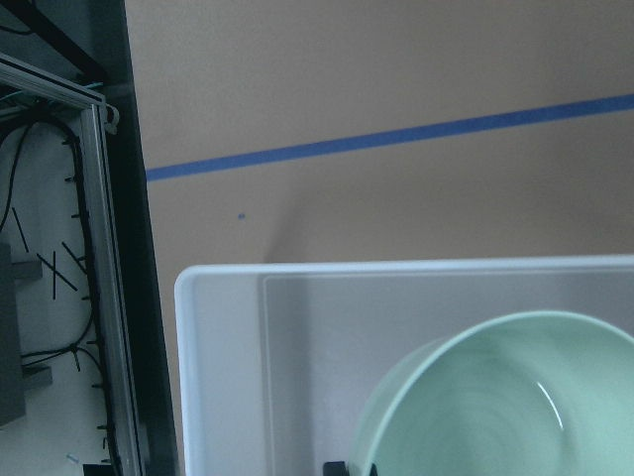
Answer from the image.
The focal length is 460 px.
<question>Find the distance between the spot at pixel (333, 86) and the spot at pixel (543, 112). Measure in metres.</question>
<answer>~0.147 m</answer>
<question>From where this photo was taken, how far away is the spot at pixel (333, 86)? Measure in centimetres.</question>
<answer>~34.3 cm</answer>
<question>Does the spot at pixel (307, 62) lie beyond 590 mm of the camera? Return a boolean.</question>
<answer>false</answer>
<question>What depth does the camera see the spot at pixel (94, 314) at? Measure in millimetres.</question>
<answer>~1232 mm</answer>
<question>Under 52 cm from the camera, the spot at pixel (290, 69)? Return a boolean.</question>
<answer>true</answer>
